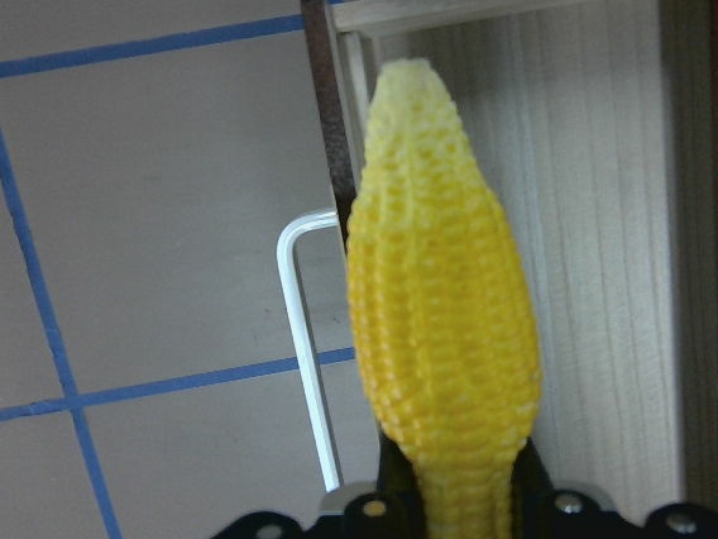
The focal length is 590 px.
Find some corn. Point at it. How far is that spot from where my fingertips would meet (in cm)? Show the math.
Where the fingertips would meet: pixel (453, 457), depth ~ 16.0 cm
Corn: pixel (443, 316), depth ~ 12.8 cm
Forward = object depth - fingertip depth = 12.8 - 16.0 = -3.2 cm
Right of the fingertips ~ -0.5 cm
Down from the fingertips ~ -4.2 cm
Straight-line distance = sqrt(forward**2 + right**2 + down**2) = sqrt((-3.2)**2 + (-0.5)**2 + (-4.2)**2) = 5.3 cm
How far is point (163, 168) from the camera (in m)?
0.409
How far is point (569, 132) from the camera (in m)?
0.297
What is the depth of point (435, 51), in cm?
28.5
